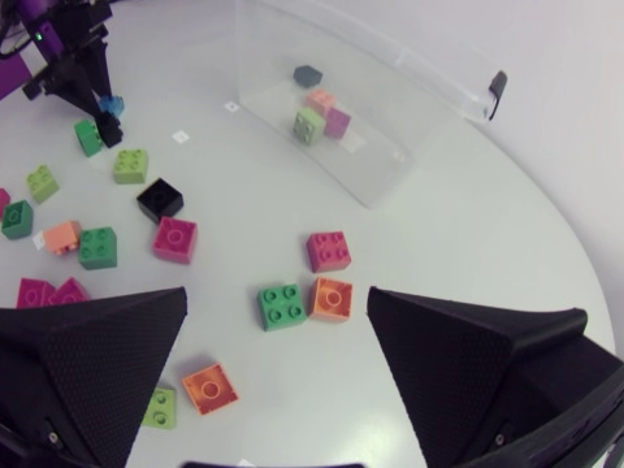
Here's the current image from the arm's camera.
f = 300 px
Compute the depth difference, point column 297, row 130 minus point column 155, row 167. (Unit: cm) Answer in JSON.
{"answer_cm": 4.2}

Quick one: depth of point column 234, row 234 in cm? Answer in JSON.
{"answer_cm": 26.6}

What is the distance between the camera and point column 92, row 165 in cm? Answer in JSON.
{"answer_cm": 25.5}

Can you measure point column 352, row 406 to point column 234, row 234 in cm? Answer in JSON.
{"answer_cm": 18.7}

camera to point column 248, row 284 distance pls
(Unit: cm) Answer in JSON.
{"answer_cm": 24.8}

